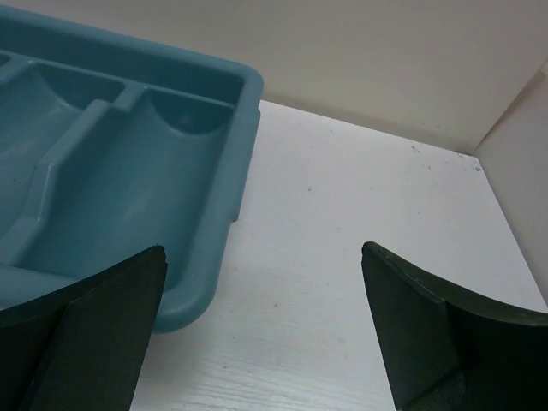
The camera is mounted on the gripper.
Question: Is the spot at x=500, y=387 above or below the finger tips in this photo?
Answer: The spot at x=500, y=387 appears below the finger tips in the photo.

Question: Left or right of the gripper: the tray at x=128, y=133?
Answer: Looks like left.

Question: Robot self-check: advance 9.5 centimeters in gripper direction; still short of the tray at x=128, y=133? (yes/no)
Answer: Yes.

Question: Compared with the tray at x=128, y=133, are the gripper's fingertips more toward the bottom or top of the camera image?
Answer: The gripper's fingertips are nearer the bottom of the camera image than the tray at x=128, y=133.

